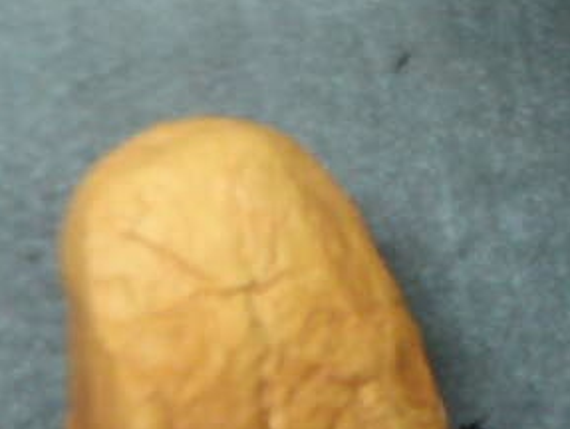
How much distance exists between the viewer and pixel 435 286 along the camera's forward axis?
0.558 feet

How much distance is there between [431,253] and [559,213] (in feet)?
0.086

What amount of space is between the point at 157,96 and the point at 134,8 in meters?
0.019

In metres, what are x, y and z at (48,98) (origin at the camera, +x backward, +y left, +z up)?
(-0.170, 0.045, 0.022)

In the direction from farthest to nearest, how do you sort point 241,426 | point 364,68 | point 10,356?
point 364,68, point 10,356, point 241,426

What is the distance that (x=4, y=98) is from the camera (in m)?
0.169

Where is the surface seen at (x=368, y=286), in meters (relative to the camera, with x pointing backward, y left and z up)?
(-0.123, -0.011, -0.010)

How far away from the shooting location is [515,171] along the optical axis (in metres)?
0.178

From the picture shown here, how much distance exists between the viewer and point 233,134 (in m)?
0.128

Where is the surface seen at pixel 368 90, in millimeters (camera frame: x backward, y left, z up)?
(-179, -16, 24)

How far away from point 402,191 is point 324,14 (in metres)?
0.039

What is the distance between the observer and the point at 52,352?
15.8 cm

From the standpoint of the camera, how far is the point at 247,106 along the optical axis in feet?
0.573

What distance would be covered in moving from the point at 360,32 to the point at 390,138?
0.89 inches

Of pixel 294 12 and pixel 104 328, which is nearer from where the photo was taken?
pixel 104 328

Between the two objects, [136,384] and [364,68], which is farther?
[364,68]

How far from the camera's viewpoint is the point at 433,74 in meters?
0.181

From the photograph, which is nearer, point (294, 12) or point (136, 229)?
point (136, 229)

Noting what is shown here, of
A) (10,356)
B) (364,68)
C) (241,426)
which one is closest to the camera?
(241,426)

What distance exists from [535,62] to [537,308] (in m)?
0.050

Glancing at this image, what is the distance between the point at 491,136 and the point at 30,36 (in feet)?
0.302

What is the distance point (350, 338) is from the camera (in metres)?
0.116

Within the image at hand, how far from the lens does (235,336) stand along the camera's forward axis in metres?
0.112
